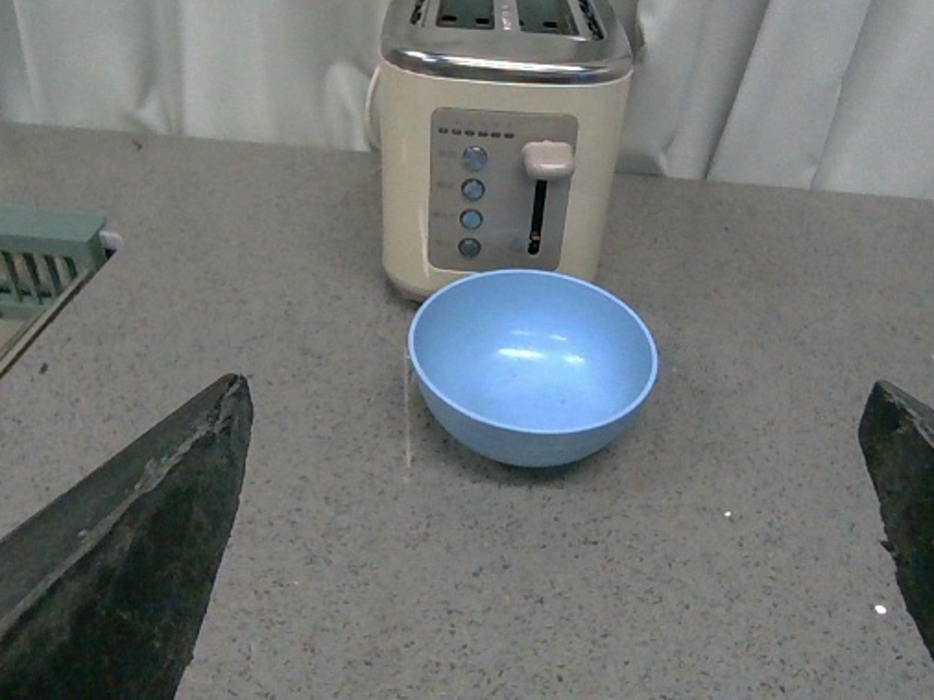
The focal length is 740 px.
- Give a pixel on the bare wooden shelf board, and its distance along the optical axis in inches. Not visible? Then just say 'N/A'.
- N/A
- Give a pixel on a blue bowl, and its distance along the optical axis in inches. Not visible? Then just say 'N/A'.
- 532,366, 18.1 inches
